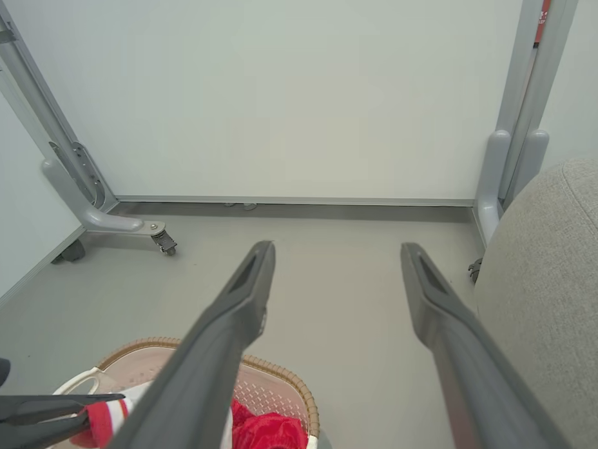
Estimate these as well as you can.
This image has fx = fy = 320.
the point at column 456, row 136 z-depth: 58.3 cm
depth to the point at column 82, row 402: 23.6 cm
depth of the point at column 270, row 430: 37.7 cm
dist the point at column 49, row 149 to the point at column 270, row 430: 72.8 cm
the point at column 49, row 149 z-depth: 70.9 cm
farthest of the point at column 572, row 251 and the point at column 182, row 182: the point at column 182, row 182
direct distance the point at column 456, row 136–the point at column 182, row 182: 64.1 cm
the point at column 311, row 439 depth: 29.4 cm
